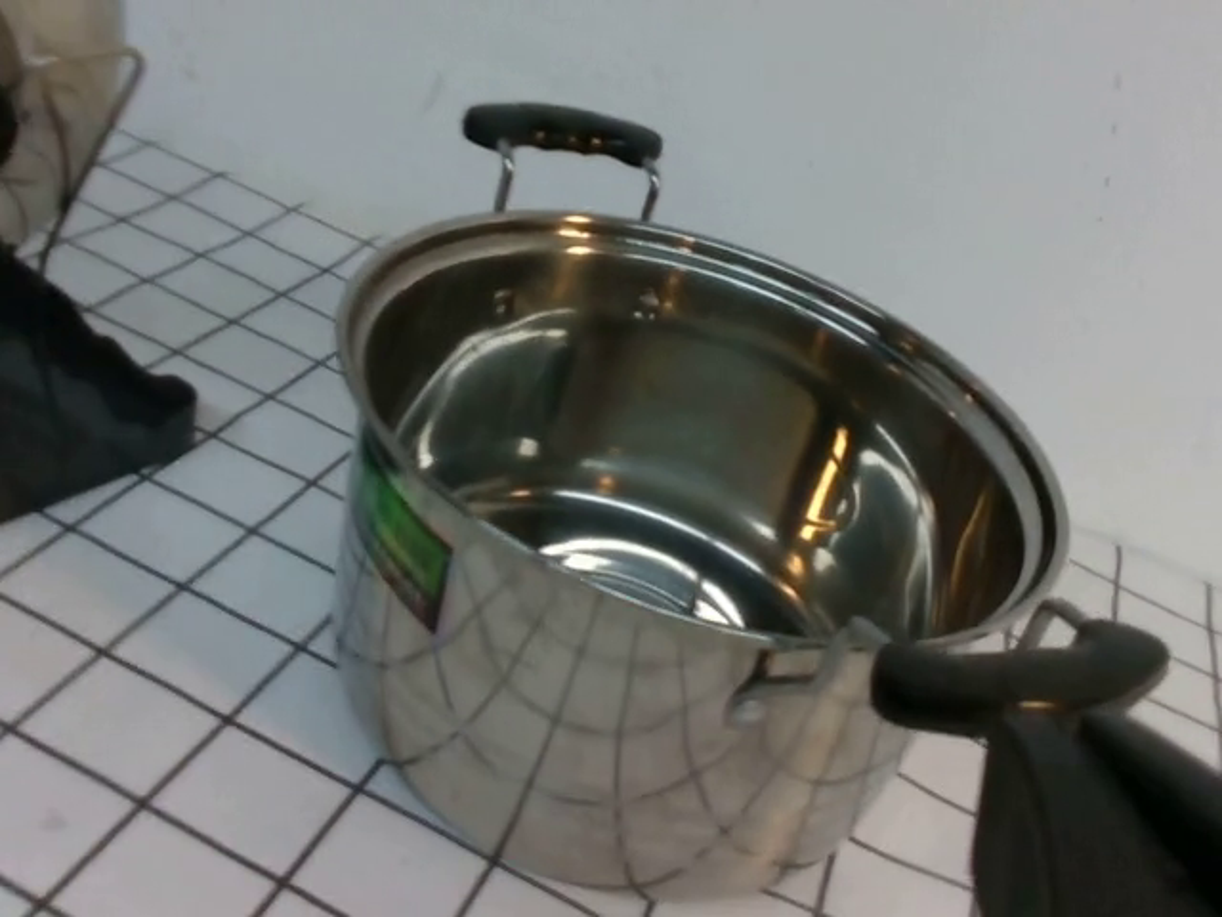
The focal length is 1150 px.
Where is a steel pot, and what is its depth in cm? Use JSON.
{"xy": [690, 520], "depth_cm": 51.0}
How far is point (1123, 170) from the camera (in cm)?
53.7
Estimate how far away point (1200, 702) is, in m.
0.551
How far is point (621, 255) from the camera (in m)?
0.450
